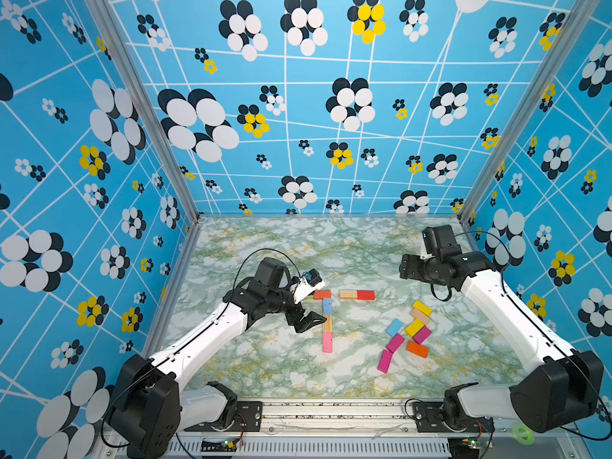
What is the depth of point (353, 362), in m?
0.85
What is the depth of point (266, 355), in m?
0.86
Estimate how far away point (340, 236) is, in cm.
115.8
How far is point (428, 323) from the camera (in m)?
0.92
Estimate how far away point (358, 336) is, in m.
0.90
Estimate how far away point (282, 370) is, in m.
0.83
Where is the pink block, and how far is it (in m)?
(327, 337), 0.885 m
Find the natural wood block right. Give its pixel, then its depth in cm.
(422, 317), 92.0 cm
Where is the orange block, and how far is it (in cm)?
(411, 346), 87.9 cm
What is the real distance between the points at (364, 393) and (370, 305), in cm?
27.4
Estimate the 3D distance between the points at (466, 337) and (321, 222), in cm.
67.0
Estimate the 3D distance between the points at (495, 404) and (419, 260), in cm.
33.9
